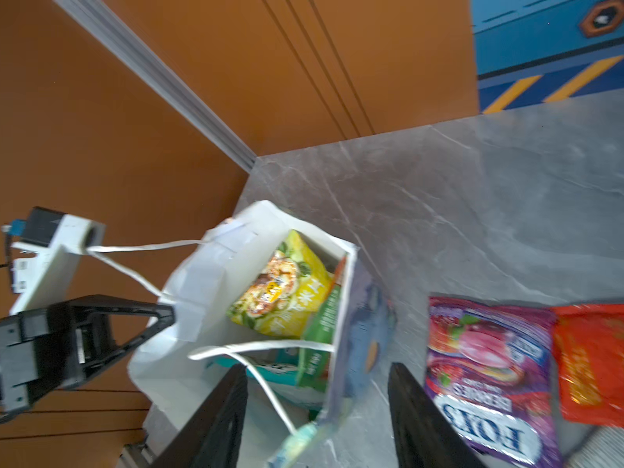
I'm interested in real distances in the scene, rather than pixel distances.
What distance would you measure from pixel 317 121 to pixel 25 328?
1.837 feet

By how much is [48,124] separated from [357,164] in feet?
1.94

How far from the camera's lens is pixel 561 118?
0.39m

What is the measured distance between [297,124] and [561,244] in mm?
537

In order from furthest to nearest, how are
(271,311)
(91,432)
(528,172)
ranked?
(91,432), (528,172), (271,311)

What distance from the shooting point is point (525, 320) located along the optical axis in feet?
0.97

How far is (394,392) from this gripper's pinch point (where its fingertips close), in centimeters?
2.8

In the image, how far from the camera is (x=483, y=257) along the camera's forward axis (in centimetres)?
36.9

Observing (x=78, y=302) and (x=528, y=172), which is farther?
(x=528, y=172)

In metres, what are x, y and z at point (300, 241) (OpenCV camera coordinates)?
(-0.014, 0.008, 0.311)

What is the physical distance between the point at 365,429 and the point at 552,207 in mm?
378

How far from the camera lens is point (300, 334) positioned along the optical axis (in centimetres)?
31.7

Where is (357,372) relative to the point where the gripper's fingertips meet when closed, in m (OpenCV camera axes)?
(0.046, 0.083, 0.174)

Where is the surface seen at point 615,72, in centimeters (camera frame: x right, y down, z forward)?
(41.6, -20.8, 34.8)

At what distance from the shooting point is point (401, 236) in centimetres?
45.0

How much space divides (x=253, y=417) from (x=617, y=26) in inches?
23.24

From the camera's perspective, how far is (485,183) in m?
0.41

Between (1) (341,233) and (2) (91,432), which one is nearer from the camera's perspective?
(1) (341,233)

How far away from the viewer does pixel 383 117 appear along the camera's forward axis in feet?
1.76

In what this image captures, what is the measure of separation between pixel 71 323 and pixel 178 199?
1.602ft

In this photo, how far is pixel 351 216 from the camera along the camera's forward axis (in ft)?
1.73

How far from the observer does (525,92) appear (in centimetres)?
40.6

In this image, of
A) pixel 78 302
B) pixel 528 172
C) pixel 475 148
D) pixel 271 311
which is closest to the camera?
pixel 78 302

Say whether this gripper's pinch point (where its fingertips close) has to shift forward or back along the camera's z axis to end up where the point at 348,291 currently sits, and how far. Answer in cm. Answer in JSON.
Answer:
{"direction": "forward", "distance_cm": 9.9}

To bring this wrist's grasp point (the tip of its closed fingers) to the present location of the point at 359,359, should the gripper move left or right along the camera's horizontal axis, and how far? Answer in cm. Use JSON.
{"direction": "right", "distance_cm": 4.7}

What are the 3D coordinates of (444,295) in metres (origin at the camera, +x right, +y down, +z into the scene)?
(0.191, 0.082, 0.377)
